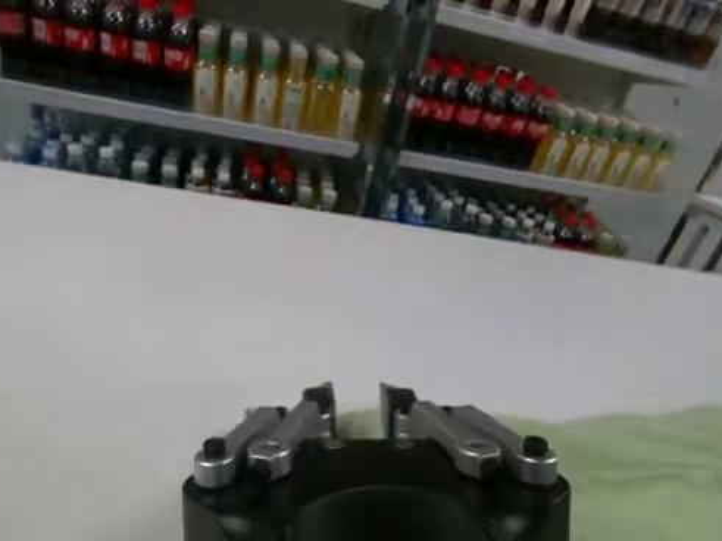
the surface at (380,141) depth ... 122.0 centimeters.
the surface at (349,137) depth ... 130.0 centimeters.
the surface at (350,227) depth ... 58.6 centimeters.
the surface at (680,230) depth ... 154.3 centimeters.
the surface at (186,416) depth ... 27.6 centimeters.
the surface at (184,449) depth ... 25.7 centimeters.
